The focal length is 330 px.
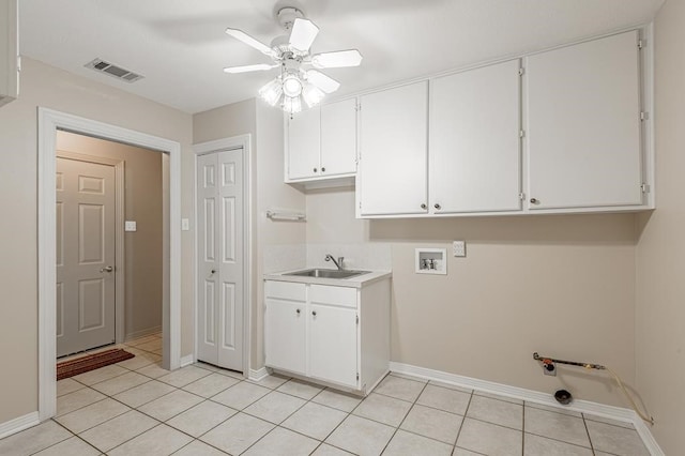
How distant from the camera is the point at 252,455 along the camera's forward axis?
192 cm

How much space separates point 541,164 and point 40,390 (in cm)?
370

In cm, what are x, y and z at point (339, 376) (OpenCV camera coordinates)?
(-2, 115, 258)

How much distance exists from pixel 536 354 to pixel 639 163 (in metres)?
1.43

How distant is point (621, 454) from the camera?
191cm

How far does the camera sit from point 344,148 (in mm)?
2930

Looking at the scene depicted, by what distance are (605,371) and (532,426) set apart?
65 cm

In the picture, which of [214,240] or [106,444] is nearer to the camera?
[106,444]

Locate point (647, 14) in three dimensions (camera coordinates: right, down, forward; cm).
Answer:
(172, -120, 188)

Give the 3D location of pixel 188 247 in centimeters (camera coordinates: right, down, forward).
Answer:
(-151, 20, 328)

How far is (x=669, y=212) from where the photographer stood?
1.78m

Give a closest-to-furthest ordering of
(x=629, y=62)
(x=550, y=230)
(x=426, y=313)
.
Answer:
(x=629, y=62)
(x=550, y=230)
(x=426, y=313)

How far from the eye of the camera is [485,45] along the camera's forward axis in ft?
7.20

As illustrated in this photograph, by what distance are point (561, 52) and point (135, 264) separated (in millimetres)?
4684

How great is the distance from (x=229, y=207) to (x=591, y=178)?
2811mm

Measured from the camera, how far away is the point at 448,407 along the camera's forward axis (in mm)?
2430

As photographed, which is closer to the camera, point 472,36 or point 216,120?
point 472,36

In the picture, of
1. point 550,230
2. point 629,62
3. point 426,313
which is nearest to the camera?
point 629,62

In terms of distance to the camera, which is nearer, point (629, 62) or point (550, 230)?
point (629, 62)

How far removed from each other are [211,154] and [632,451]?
3.81m

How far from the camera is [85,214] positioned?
3689 millimetres

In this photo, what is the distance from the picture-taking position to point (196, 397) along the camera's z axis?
2.60m

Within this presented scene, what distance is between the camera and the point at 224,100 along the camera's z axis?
303 cm
